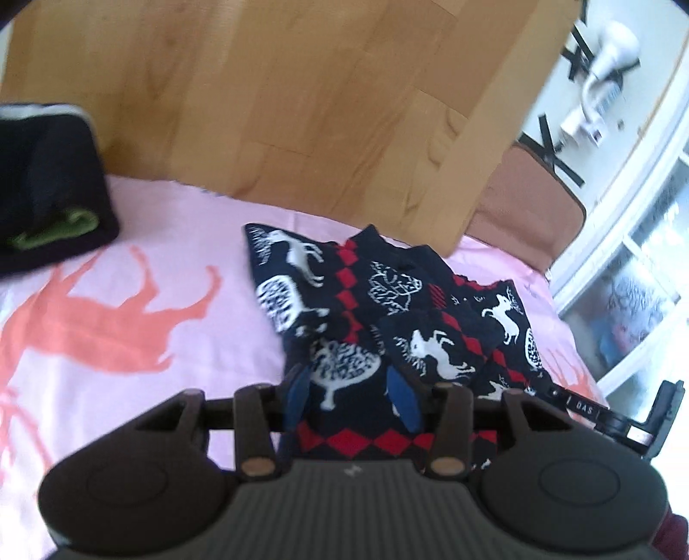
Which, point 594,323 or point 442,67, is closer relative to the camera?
point 442,67

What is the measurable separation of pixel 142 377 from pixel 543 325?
0.565m

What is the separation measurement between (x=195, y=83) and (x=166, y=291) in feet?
0.788

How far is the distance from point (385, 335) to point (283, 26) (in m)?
0.334

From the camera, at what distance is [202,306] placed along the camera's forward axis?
22.1 centimetres

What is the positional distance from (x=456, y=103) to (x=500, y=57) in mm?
99

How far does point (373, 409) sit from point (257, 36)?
376 millimetres

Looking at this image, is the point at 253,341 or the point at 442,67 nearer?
the point at 253,341

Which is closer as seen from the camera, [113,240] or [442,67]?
[113,240]

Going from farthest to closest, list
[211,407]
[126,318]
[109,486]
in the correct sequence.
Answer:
[126,318], [211,407], [109,486]

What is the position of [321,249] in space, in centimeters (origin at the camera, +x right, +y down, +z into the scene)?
(-3.0, -4.4, 30.7)

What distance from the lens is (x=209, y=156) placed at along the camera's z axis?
1.089 ft

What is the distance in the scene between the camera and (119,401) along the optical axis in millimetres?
141

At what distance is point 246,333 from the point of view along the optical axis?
22.4cm

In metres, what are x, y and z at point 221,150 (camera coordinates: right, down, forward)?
(-0.156, -0.172, 0.332)

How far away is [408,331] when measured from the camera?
0.892 feet

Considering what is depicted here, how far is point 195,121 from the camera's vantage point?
298 mm

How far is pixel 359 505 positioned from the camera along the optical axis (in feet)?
0.157

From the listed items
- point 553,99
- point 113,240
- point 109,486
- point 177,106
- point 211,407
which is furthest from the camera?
point 553,99

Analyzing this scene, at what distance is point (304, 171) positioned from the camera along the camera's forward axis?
378 millimetres

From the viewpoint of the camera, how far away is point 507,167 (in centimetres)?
42.5

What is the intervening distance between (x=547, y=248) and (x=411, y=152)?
15.49 inches

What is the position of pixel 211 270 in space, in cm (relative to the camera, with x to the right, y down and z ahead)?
(-12.0, -2.0, 25.3)
